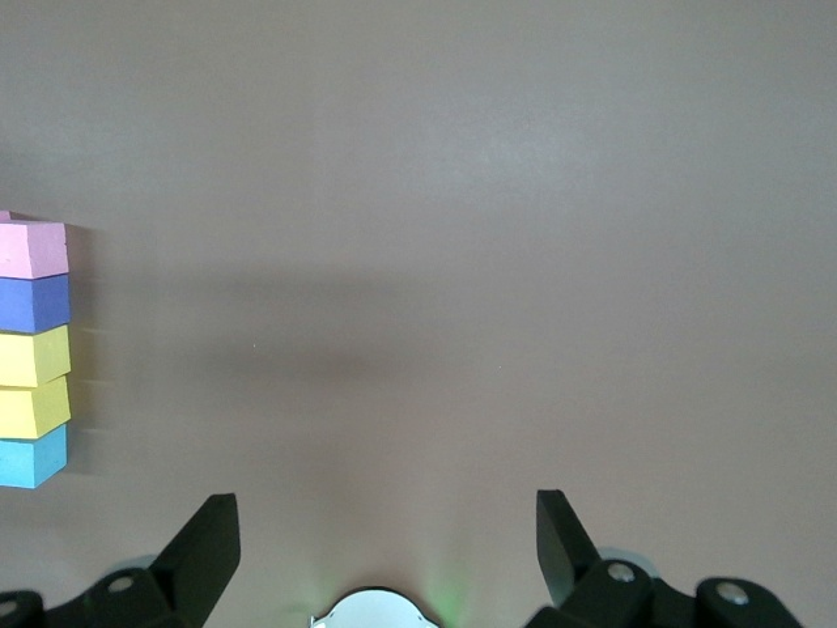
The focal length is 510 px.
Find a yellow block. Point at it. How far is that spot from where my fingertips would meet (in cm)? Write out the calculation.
Where the fingertips would meet: pixel (388, 500), depth ≈ 16.4 cm
Yellow block: pixel (33, 359), depth ≈ 58.2 cm
Forward = object depth - fingertip depth = 58.2 - 16.4 = 41.8 cm
Right of the fingertips ≈ -44.0 cm
Down from the fingertips ≈ -1.0 cm
Straight-line distance = √(forward² + right² + down²) = √(41.8² + (-44.0)² + (-1.0)²) = 60.7 cm
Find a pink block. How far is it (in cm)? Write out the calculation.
Location: (33, 247)
Edge pixels: (34, 223), (34, 278)
Size in the image = 278 - 223 = 55 px
Actual size ≈ 6.1 cm
Depth = focal length · actual size / size in the image = 510 · 6.1 / 55 = 56.6 cm
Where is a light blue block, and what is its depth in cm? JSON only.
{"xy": [30, 463], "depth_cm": 61.2}
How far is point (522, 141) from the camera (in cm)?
58.4
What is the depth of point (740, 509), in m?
0.69
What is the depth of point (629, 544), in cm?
70.1
